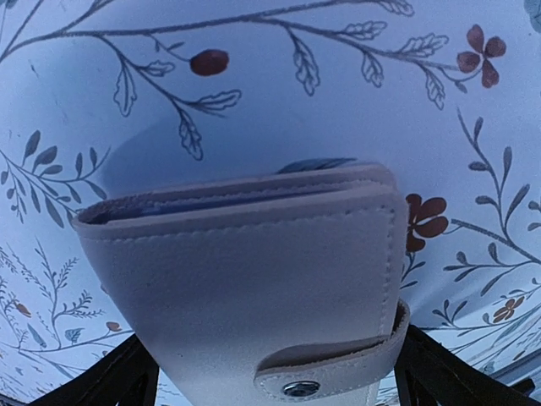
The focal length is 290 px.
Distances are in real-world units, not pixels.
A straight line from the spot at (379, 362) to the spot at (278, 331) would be 3.2 centimeters long.
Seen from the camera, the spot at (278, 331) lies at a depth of 6.5 centimeters.
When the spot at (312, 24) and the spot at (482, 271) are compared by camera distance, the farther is the spot at (482, 271).
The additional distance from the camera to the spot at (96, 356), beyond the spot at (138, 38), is 6.5 centimeters.
